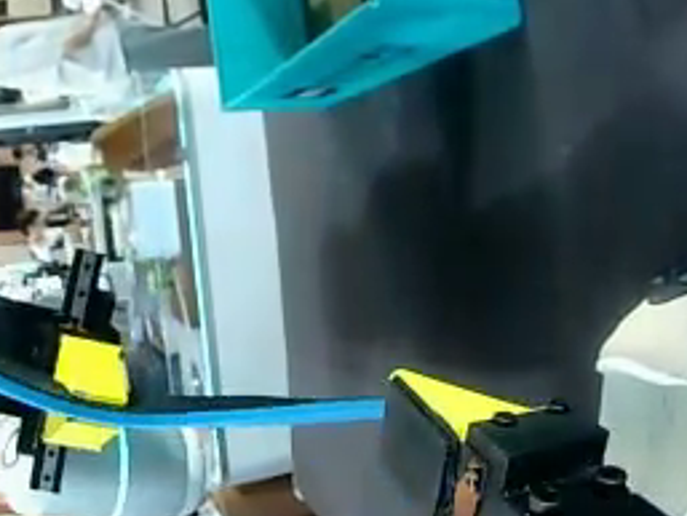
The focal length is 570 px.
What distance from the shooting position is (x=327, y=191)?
749mm

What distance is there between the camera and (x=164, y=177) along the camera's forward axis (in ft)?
4.624

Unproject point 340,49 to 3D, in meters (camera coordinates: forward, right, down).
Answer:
(0.428, 0.003, -0.164)

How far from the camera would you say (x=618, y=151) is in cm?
35.3

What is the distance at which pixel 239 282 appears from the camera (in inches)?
54.29

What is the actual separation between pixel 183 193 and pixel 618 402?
1.263 metres

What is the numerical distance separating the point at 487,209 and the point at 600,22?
192 mm

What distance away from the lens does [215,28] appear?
2.093 feet

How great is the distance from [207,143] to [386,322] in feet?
2.747

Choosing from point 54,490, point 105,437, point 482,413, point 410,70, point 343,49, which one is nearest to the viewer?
point 482,413

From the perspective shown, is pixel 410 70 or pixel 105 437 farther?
pixel 410 70

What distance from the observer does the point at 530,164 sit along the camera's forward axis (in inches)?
16.93

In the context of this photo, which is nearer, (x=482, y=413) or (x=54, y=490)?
(x=482, y=413)

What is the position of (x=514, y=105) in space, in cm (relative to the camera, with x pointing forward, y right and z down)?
(43.2, 14.4, -11.6)

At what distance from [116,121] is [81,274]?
48.62 inches

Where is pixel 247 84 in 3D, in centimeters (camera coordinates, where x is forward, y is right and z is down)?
(66.2, -11.5, -21.4)

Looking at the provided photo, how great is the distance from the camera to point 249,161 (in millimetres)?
1383

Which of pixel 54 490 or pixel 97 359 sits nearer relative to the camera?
pixel 97 359

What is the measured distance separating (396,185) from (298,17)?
27.4 cm

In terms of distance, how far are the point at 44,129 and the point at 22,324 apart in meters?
2.548

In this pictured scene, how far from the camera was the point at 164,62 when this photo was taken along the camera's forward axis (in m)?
1.682

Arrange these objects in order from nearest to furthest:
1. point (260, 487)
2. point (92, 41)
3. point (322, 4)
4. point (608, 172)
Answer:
1. point (608, 172)
2. point (322, 4)
3. point (92, 41)
4. point (260, 487)

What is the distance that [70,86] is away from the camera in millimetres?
1622
